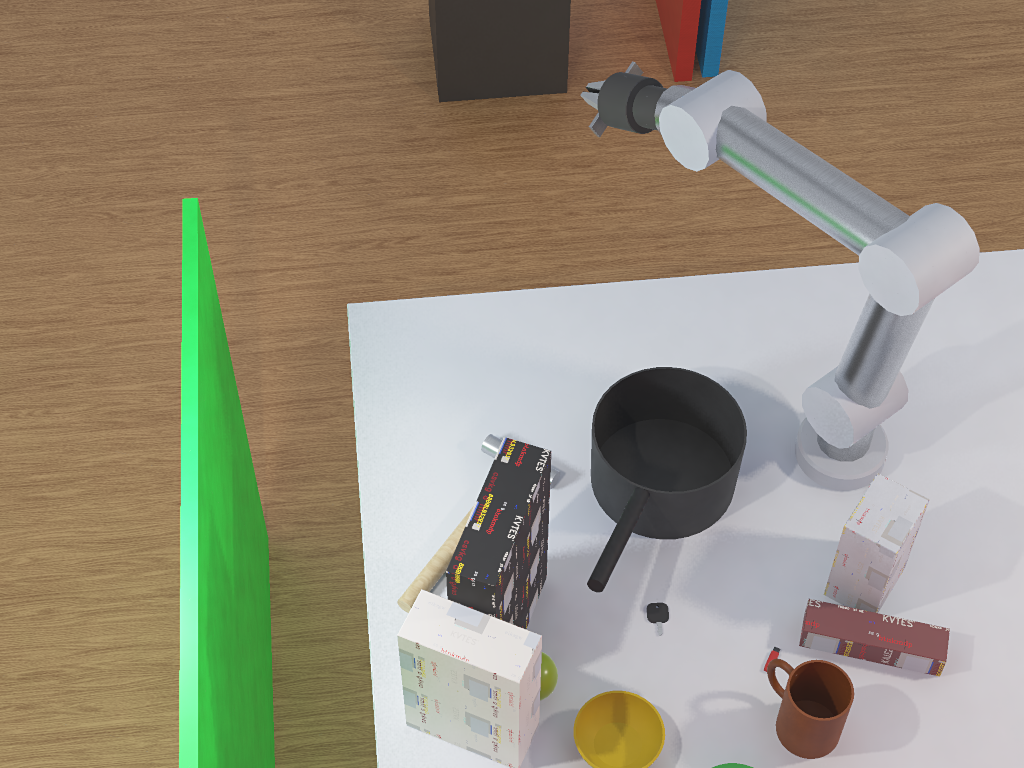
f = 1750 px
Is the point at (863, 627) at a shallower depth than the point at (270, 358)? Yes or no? yes
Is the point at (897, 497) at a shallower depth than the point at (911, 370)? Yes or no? yes
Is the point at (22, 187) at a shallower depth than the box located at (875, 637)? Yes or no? no
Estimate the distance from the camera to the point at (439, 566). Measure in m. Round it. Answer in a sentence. From the viewpoint of this photo, the point at (439, 566) is 2.2 m away.
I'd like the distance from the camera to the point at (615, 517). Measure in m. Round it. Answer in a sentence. From where the picture was taken, the point at (615, 517) is about 2.3 m away.
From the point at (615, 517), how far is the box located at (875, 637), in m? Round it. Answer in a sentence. The segment joining the point at (615, 517) and the box located at (875, 637) has a length of 0.4 m.
